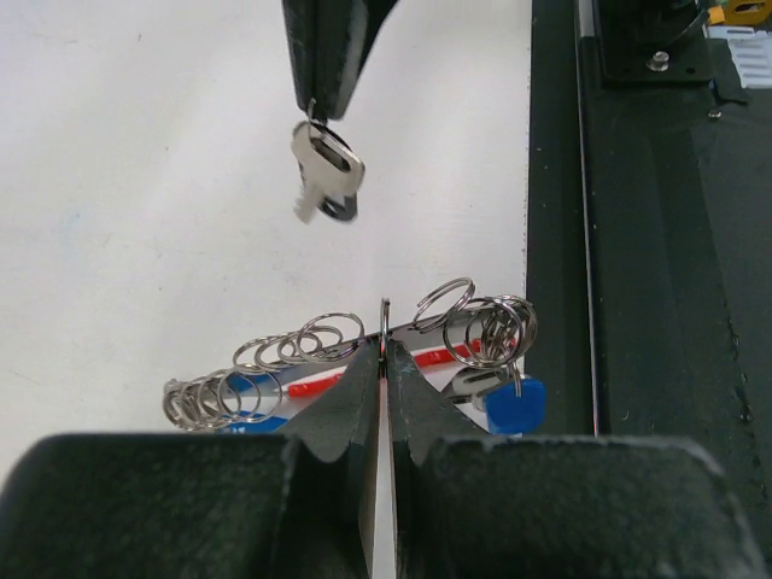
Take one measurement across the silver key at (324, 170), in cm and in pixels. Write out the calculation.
Actual span ≈ 1.8 cm
Endpoints: (302, 172), (363, 168)
Span in the image = √((363 - 302)² + (172 - 168)²) = 61 px
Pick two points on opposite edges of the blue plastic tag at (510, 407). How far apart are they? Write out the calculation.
Actual span ≈ 2.0 cm
Endpoints: (487, 412), (545, 401)
Span in the image = √((545 - 487)² + (412 - 401)²) = 59 px
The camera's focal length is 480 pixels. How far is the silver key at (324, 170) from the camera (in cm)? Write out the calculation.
Depth = focal length · actual span / span in the image = 480 · 1.8 / 61 = 14.2 cm
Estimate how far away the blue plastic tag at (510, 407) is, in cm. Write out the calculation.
Depth = focal length · actual span / span in the image = 480 · 2.0 / 59 = 16.3 cm
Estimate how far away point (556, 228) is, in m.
0.283
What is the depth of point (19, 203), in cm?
33.4
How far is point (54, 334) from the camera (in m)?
0.276
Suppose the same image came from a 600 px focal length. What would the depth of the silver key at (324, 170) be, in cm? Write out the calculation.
Depth = focal length · actual span / span in the image = 600 · 1.8 / 61 = 17.7 cm
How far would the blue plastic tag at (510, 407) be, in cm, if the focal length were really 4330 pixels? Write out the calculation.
Depth = focal length · actual span / span in the image = 4330 · 2.0 / 59 = 146.8 cm
